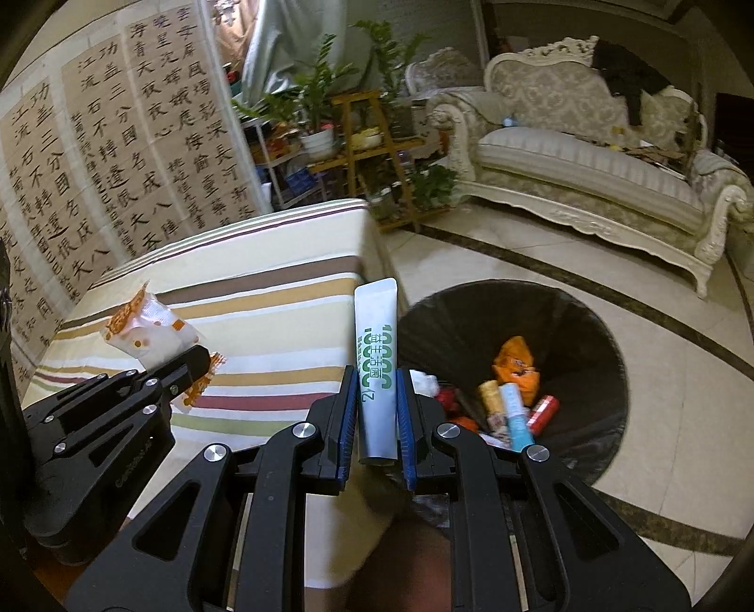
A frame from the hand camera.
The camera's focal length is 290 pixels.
| required jaw opening for the smooth white tube | 1.6 centimetres |
| estimated depth of the black-lined bin | 25.9 centimetres |
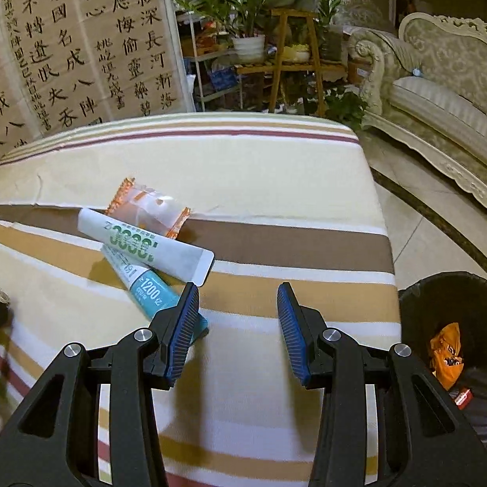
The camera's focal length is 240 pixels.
| required jaw opening for the white tube @ 143,245 | 2.0 centimetres |
| estimated depth of the teal-and-white tube @ 151,290 | 12.9 centimetres |
